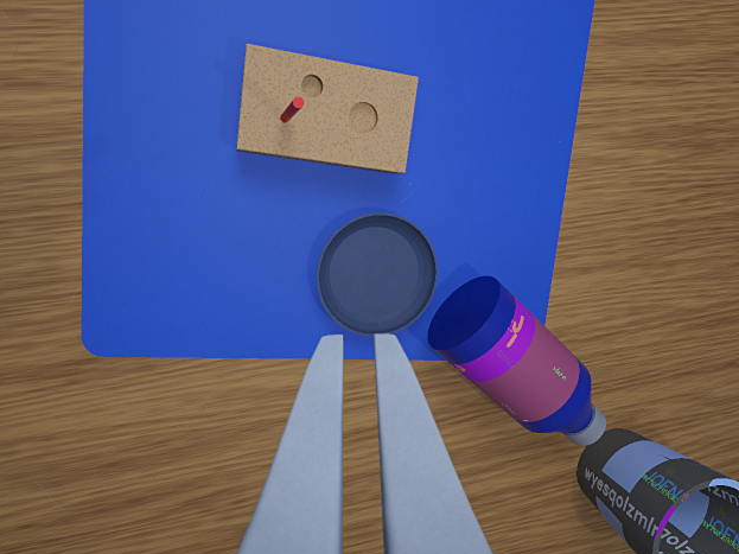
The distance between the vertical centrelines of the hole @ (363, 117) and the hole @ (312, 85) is 3.4 centimetres.
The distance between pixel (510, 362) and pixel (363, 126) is 16.7 centimetres.
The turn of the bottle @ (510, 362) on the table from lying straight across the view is 43 degrees.
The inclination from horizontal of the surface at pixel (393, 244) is 0 degrees.
